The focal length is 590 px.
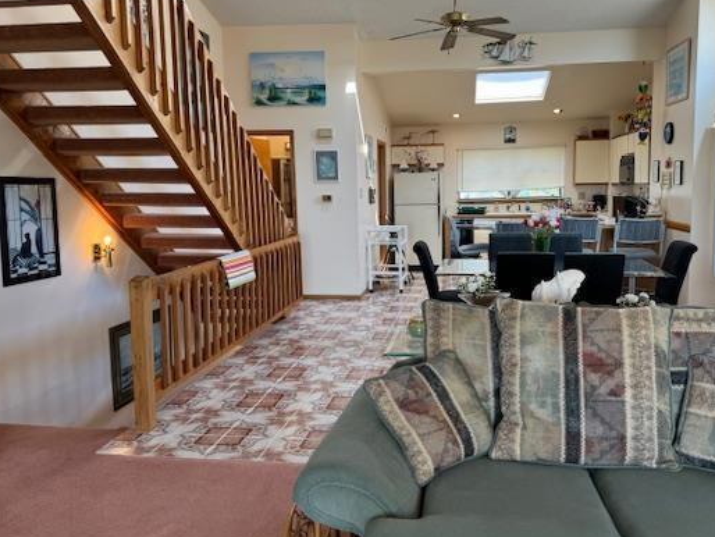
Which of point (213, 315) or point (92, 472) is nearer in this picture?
point (92, 472)

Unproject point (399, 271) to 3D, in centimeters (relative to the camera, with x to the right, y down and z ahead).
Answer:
(54, 4, 744)

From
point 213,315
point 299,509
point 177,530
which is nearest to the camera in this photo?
point 299,509

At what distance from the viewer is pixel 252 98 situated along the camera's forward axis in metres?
6.95

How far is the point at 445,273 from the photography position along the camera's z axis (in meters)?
4.77

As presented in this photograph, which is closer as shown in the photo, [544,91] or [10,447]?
[10,447]

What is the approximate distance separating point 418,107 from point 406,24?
233 cm

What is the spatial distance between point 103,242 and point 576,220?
4682 mm

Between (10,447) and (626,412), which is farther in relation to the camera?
(10,447)

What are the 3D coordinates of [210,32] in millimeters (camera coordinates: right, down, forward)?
(-1632, -2631, 6623)

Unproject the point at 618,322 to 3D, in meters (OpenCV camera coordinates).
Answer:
(0.91, 0.19, 2.03)

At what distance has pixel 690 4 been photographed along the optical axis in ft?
18.7

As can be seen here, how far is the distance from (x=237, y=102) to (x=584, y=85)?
15.5ft

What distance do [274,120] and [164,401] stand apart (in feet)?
13.0

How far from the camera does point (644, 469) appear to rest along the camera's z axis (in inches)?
75.5

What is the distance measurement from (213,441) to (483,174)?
755cm

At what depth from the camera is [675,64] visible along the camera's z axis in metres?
6.10

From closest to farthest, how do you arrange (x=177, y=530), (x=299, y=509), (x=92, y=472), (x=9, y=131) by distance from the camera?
(x=299, y=509), (x=177, y=530), (x=92, y=472), (x=9, y=131)

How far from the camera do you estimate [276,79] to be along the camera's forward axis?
22.6 ft

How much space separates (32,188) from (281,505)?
2885 millimetres

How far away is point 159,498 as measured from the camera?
2.68 m

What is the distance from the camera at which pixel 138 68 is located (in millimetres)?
3322

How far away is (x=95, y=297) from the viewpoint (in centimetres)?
485
